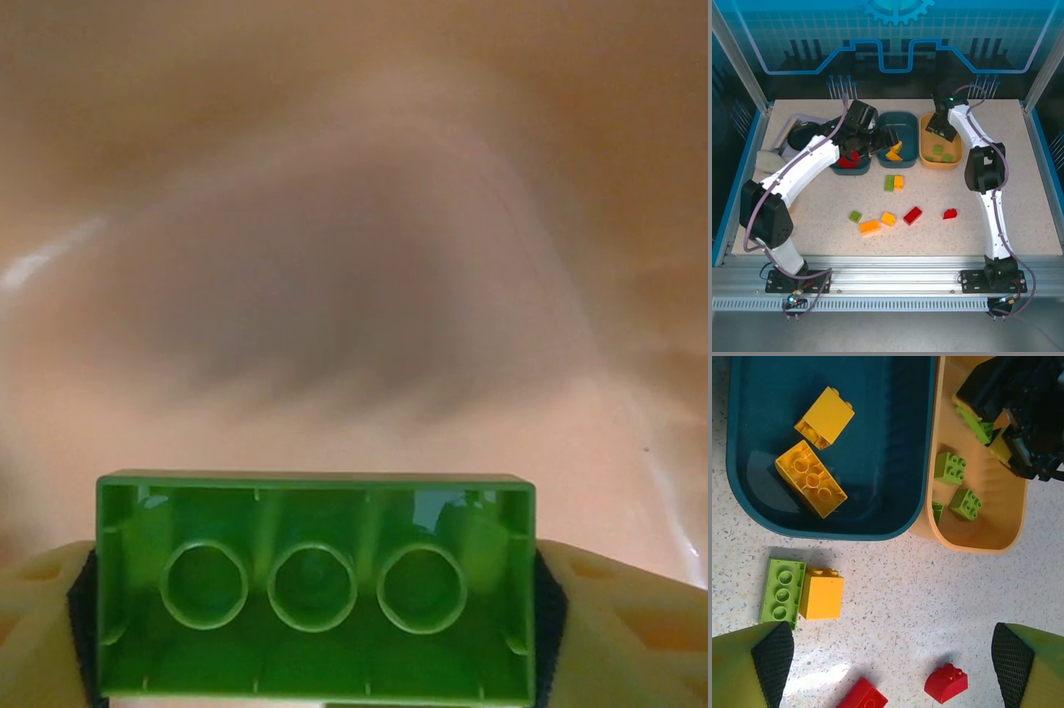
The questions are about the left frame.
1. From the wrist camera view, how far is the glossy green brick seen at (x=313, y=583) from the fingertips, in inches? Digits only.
0.4
